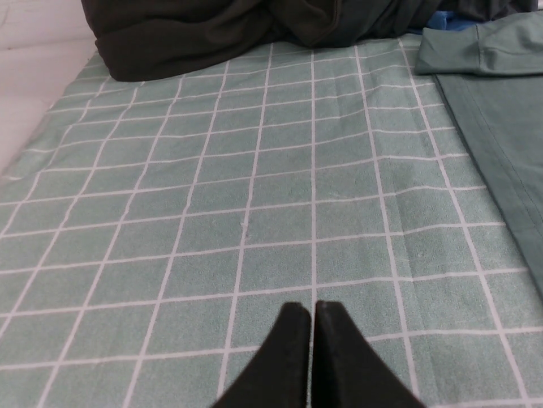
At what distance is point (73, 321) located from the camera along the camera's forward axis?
0.316 meters

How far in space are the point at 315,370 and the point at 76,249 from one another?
30.4cm

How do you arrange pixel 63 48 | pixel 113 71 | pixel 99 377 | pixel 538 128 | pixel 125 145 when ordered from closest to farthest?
pixel 99 377
pixel 538 128
pixel 125 145
pixel 113 71
pixel 63 48

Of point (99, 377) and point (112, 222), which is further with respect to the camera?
point (112, 222)

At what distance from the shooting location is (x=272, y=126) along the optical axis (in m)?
0.461

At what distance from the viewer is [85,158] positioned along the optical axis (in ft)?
1.545

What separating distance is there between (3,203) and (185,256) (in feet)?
0.628

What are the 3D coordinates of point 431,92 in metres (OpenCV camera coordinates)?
(0.145, -0.101, 0.457)

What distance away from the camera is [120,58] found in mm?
590

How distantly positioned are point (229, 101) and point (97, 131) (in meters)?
0.131

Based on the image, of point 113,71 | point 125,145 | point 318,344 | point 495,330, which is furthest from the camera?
point 113,71

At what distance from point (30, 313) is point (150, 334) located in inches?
3.46

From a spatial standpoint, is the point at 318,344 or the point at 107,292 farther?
the point at 107,292

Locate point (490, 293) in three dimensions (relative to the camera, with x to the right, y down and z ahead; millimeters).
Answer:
(120, 49, 273)

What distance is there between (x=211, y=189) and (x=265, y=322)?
5.63 inches

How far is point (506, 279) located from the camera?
0.913 feet

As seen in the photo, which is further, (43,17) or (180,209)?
(43,17)

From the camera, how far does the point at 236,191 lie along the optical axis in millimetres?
391

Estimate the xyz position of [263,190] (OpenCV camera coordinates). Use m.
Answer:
(-0.006, -0.010, 0.386)

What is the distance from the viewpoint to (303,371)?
0.280 feet

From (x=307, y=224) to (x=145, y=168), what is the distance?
168 millimetres

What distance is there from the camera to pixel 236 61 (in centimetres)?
58.9

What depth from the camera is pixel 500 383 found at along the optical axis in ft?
0.761
